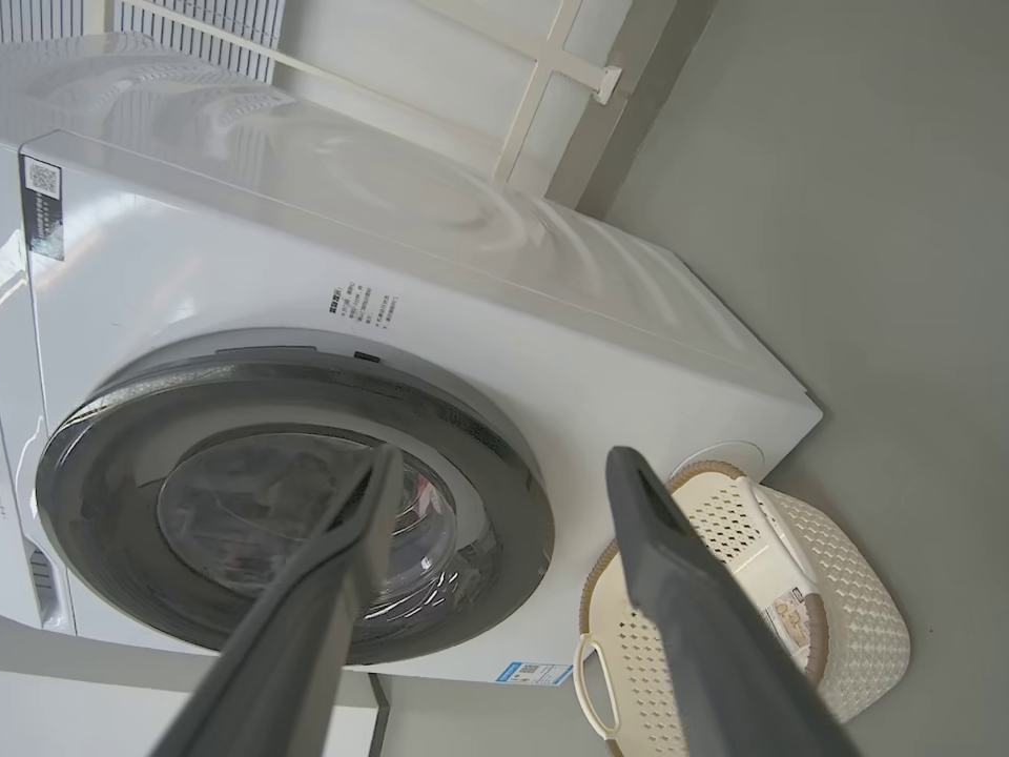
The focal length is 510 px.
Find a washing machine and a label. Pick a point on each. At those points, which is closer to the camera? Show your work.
Washing machine: at (214, 292), depth ≈ 37.3 cm
Label: at (41, 177), depth ≈ 31.8 cm
Comparison: 31.8 < 37.3
Closer: label
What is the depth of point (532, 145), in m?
1.156
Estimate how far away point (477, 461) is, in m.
0.433
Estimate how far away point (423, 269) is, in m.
0.396
